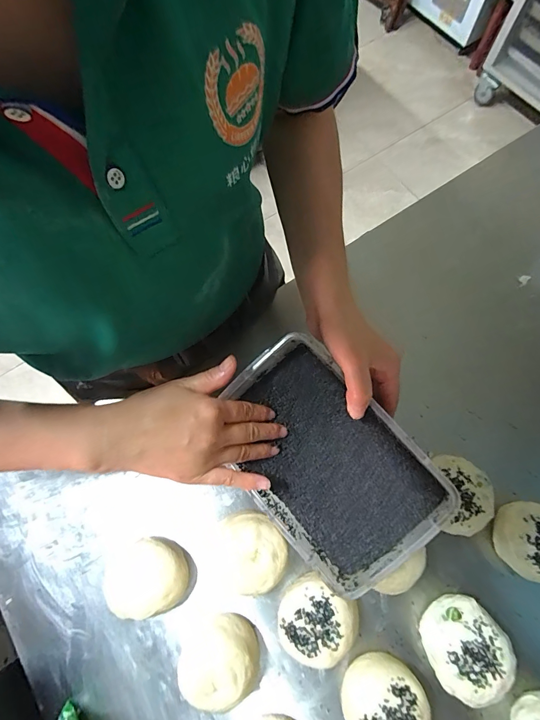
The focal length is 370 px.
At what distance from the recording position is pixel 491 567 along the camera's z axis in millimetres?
408

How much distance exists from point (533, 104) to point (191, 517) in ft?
7.67

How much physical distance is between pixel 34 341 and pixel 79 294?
0.244 ft

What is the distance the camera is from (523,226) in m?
0.56

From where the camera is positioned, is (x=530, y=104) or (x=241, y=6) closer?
(x=241, y=6)

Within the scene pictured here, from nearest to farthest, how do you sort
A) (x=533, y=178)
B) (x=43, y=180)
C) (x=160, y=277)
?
(x=43, y=180) → (x=160, y=277) → (x=533, y=178)

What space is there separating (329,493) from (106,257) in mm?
267

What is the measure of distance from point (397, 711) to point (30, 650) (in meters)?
0.38

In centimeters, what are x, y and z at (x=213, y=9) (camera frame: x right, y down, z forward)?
(-2.7, -16.5, 17.2)

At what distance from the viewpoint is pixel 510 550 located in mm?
378

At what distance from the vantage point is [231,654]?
35.2cm

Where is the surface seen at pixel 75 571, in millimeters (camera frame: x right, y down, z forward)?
(-219, 238, 411)

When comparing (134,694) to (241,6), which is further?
(134,694)

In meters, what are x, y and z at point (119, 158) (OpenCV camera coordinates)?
(-0.075, -0.100, 0.182)

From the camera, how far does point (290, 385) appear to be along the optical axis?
1.207ft

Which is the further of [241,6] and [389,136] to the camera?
[389,136]

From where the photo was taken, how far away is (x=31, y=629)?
0.40 metres

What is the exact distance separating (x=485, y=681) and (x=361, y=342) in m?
0.33

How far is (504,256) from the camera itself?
0.54 meters

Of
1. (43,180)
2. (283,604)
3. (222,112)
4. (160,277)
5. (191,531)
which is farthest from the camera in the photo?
(191,531)

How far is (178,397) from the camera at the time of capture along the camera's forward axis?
30.5 centimetres

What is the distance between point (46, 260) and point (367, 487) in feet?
0.98

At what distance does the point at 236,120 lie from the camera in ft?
0.68
